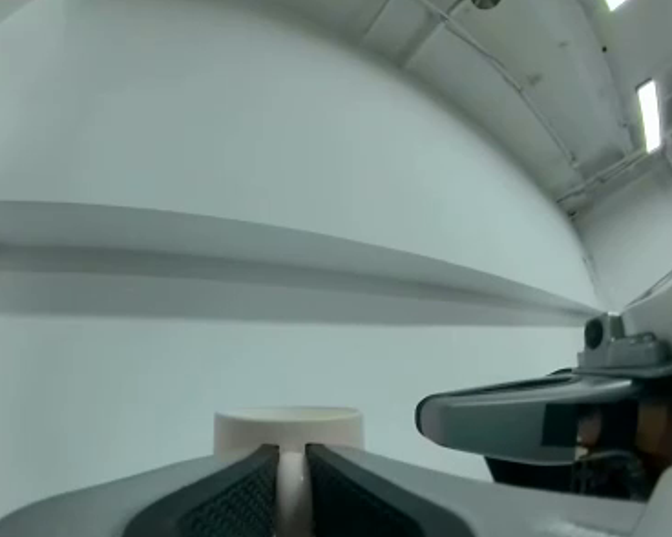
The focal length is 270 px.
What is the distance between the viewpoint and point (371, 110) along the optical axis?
1.11m

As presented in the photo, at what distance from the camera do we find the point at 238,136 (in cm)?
61.2

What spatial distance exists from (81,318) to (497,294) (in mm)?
1627

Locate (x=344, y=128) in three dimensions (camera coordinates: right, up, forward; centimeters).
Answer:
(3.4, 46.8, 89.5)

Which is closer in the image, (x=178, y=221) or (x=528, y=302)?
(x=178, y=221)

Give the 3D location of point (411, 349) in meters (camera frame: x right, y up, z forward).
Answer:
(0.244, -0.251, 0.838)

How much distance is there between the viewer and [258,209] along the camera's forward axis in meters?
0.54

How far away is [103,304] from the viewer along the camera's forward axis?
17.02 inches

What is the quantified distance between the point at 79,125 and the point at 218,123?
31.1 cm

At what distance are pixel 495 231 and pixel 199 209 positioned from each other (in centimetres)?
128.9

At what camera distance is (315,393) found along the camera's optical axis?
23.58 inches

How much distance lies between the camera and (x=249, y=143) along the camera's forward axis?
61.9 centimetres

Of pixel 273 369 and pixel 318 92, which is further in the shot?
pixel 318 92

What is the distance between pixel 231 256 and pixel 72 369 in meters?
0.42

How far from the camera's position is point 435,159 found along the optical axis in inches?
48.00

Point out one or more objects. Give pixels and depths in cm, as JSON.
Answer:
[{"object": "ledge", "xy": [263, 260], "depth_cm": 67.2}]

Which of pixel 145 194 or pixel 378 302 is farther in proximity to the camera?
pixel 378 302

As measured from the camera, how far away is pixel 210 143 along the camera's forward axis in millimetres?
557
